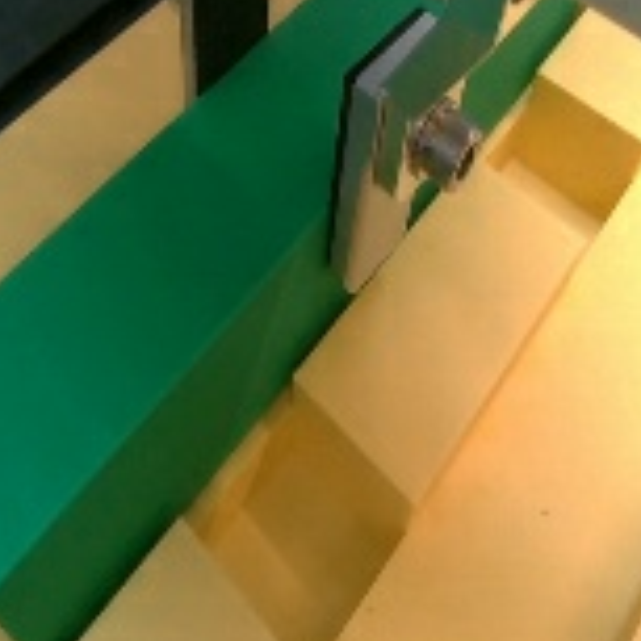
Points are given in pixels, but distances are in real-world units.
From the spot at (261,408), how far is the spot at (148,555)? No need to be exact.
3 cm
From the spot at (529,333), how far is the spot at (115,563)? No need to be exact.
10 cm
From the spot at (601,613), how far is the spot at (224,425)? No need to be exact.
8 cm
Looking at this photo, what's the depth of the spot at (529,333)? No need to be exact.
15 cm
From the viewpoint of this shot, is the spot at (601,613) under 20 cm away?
Yes
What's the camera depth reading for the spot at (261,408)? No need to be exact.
15 cm
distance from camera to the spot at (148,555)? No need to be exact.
13 cm
